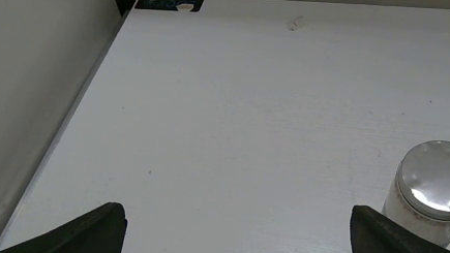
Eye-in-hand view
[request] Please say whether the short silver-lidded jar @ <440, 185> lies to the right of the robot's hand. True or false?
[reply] True.
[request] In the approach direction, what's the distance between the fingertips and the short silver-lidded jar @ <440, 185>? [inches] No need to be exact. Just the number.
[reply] 3
